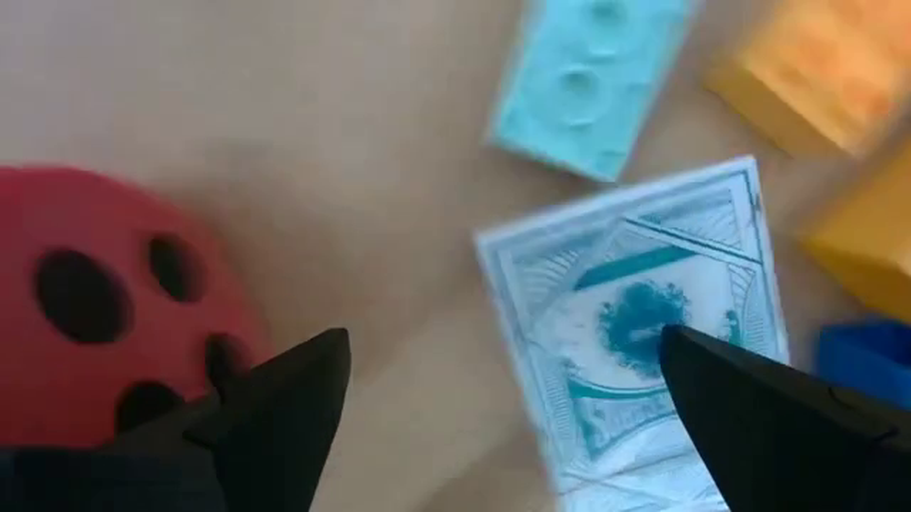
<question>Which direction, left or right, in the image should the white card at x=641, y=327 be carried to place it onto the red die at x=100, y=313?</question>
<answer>Left</answer>
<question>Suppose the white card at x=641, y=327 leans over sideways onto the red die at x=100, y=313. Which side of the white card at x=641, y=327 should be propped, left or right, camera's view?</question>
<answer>Left</answer>
